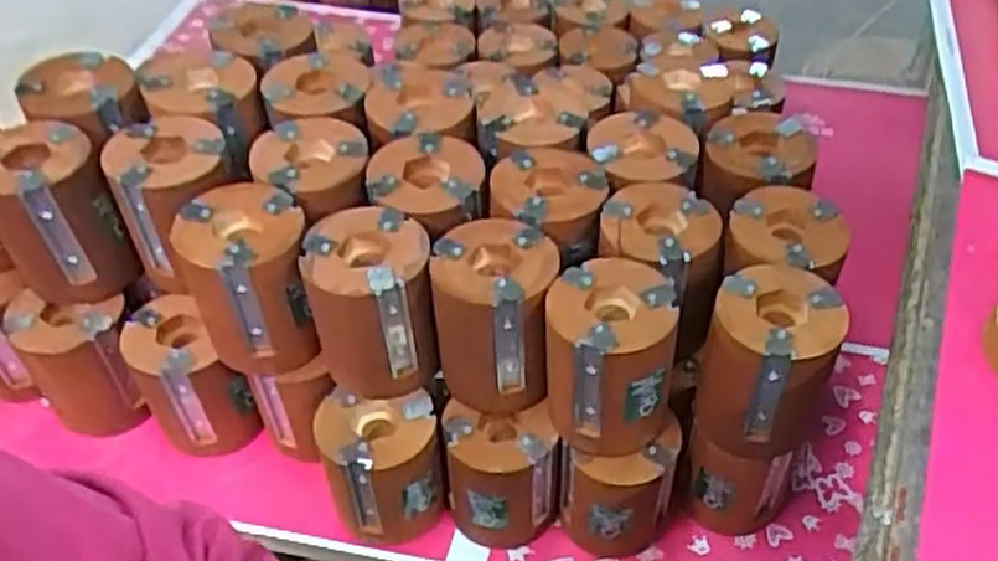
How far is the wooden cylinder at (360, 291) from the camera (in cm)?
60.7
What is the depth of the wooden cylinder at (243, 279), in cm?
61.3
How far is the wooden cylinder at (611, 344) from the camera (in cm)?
58.3
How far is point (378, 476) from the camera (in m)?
0.611
